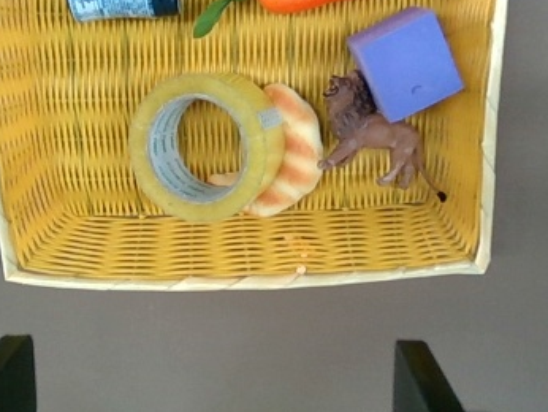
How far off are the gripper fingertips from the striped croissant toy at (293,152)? about 324 mm
